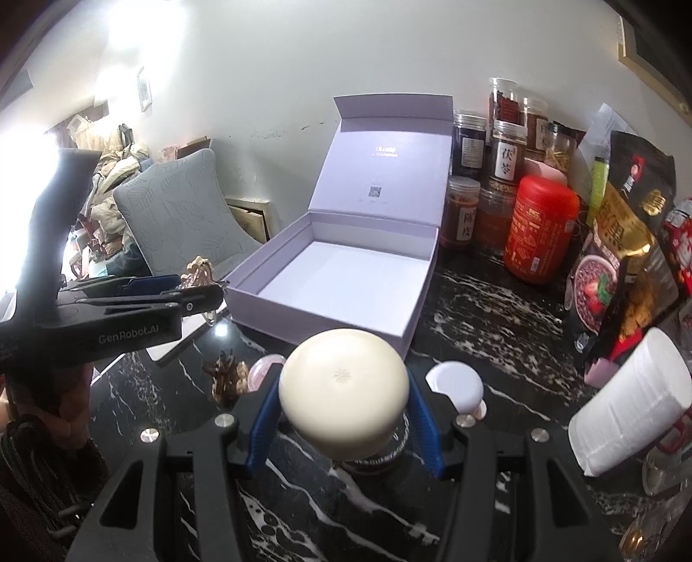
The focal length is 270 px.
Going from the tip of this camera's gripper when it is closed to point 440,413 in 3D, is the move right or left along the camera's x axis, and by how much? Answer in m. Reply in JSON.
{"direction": "right", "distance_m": 0.031}

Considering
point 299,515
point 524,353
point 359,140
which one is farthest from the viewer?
point 359,140

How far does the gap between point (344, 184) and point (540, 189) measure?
31.5 cm

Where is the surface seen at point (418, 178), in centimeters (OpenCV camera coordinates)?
(11.9, -19.3, 38.2)

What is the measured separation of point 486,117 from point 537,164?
0.497 ft

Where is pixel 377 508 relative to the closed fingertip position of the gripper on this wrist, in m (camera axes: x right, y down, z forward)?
(0.025, 0.127, 0.031)

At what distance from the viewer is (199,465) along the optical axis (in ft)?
0.170

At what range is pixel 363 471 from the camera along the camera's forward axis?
178 mm

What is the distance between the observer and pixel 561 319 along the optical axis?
28.3 centimetres

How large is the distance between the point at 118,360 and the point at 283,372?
1.197 feet

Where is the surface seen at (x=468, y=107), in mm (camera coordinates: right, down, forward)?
(251, -387, 390)

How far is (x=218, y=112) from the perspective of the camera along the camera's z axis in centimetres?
82.9

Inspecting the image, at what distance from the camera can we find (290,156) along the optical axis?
0.767 meters

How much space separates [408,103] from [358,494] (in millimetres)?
557

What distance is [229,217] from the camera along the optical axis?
95.4 centimetres

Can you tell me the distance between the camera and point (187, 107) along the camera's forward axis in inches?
36.47

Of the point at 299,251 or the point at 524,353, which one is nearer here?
the point at 524,353

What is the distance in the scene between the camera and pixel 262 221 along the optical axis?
1.021m

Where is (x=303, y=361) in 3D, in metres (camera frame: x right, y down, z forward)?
(-0.016, 0.025, 0.104)

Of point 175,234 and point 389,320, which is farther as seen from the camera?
point 175,234

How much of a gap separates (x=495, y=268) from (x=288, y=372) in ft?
1.307

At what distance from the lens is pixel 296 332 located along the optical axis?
0.279 metres

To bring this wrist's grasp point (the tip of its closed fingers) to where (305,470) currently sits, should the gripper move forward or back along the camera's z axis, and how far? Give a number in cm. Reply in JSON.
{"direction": "forward", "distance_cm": 6.0}

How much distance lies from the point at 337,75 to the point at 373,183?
1.326ft

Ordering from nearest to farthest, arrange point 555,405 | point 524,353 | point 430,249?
point 555,405 < point 524,353 < point 430,249

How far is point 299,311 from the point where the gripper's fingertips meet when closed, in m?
0.134

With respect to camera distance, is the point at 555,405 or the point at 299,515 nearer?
the point at 299,515
